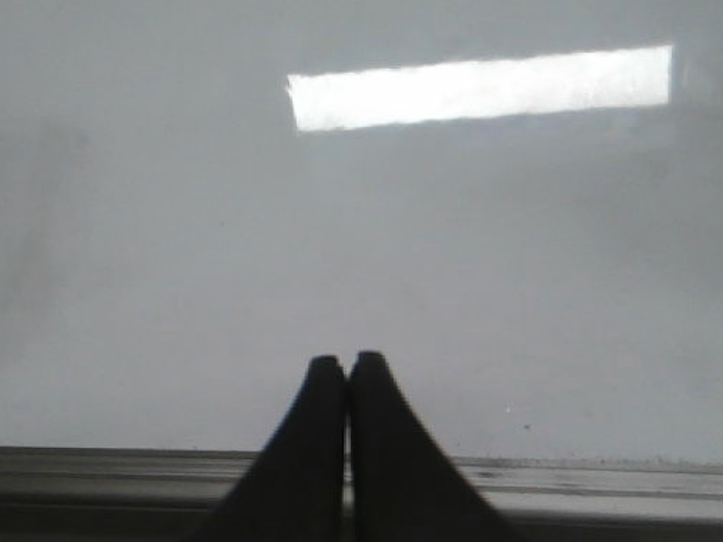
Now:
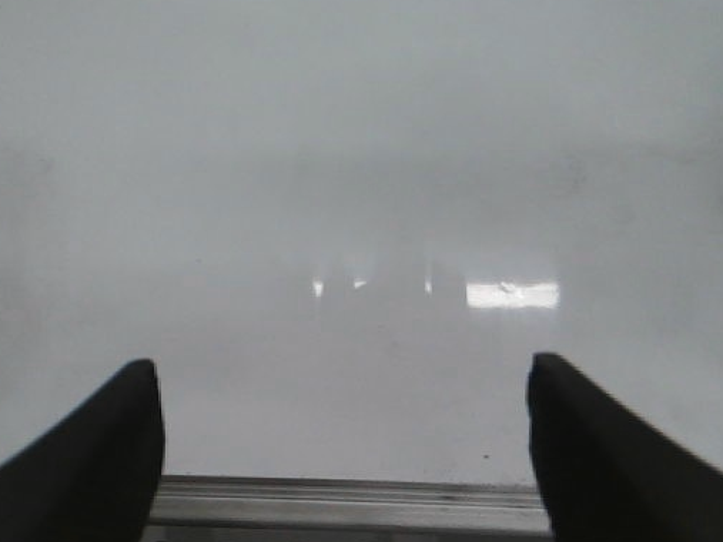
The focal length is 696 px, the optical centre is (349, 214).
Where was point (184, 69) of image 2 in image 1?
[221, 52]
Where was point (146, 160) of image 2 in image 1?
[178, 132]
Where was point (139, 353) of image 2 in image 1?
[153, 317]
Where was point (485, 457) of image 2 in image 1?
[525, 427]
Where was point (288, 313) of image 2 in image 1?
[310, 273]
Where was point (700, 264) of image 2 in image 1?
out of view
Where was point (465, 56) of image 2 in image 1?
[486, 32]
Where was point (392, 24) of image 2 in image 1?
[416, 8]
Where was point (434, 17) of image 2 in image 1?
[455, 1]
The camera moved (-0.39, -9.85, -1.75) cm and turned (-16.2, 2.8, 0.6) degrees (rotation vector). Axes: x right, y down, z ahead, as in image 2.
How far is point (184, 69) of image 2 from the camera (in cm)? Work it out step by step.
In image 1: (221, 52)
Lens distortion: small
Without the rotation = (221, 52) rotated by (16.2, -2.8, -0.6) degrees = (165, -178)
Parallax in y = -178 - 69 = -247 px
Pixels from centre = -178 - 214 = -392 px
Depth = (focal length * move down - pixels from centre * move ahead) / parallax = (696 * (-9.85) - (-392) * (-1.75)) / (-247) = (-6855.6 - 686) / (-247) = -7541.6 / (-247) = 30.5 cm
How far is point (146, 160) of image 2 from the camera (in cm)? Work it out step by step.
In image 1: (178, 132)
Lens distortion: small
Without the rotation = (178, 132) rotated by (16.2, -2.8, -0.6) degrees = (124, -81)
Parallax in y = -81 - 160 = -241 px
Pixels from centre = -81 - 214 = -295 px
Depth = (focal length * move down - pixels from centre * move ahead) / parallax = (696 * (-9.85) - (-295) * (-1.75)) / (-241) = (-6855.6 - 516.25) / (-241) = -7371.85 / (-241) = 30.6 cm
